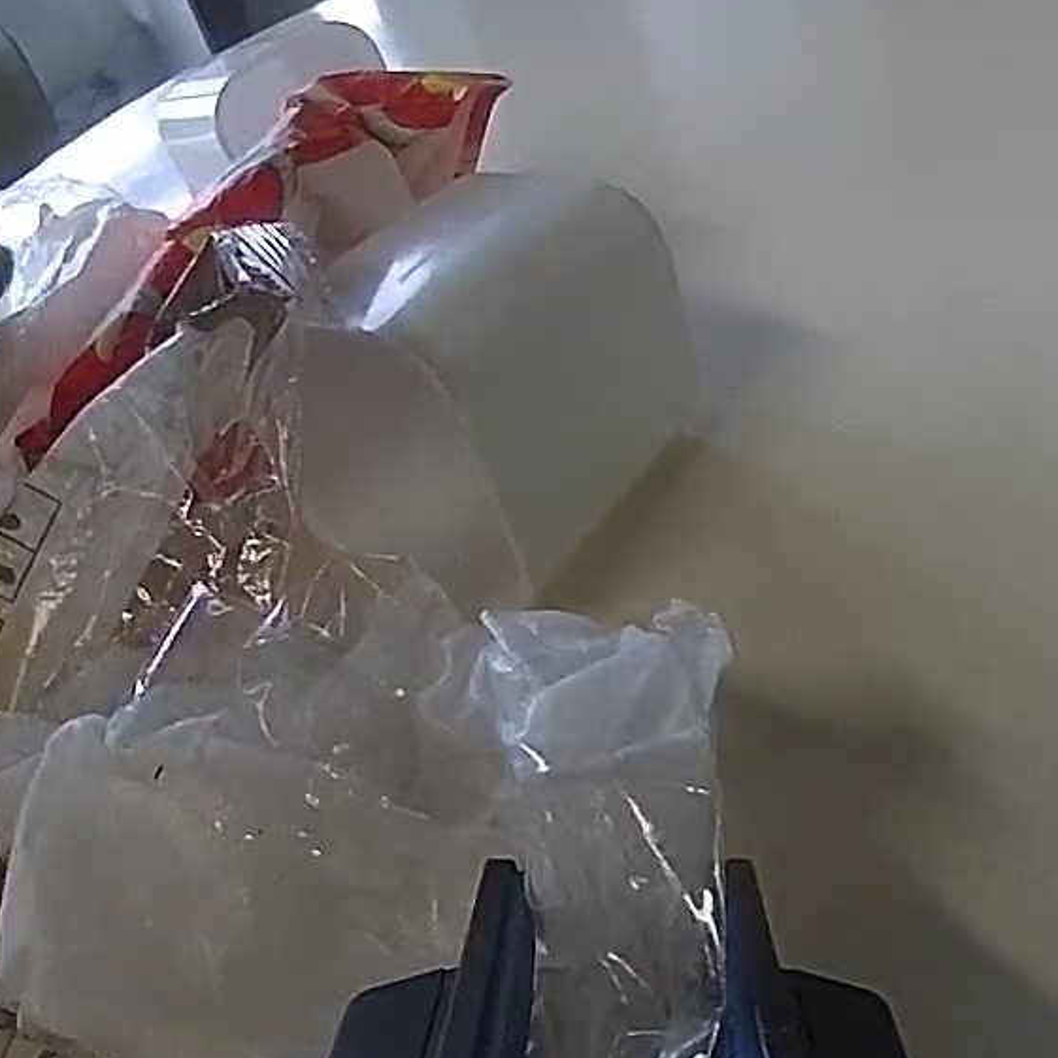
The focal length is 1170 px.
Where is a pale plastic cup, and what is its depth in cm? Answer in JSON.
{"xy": [500, 353], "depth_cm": 17.9}
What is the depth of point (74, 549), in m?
0.159
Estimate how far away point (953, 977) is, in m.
0.143
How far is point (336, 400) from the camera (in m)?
0.169
